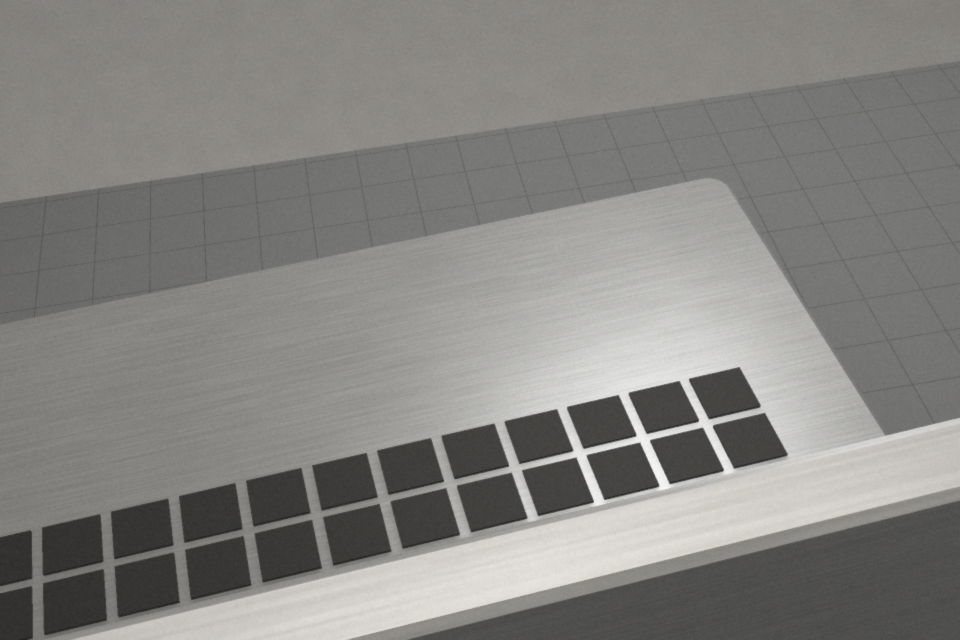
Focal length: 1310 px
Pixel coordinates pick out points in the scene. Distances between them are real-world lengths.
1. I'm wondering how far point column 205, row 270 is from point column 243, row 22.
about 151.9 centimetres
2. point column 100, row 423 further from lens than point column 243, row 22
nope
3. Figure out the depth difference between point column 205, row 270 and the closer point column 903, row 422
about 6.5 centimetres
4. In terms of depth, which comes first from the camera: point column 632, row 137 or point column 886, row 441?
point column 886, row 441
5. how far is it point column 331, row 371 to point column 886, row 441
about 28.8 centimetres
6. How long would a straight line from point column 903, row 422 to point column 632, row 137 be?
about 16.1 centimetres
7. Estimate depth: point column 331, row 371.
about 40.1 centimetres
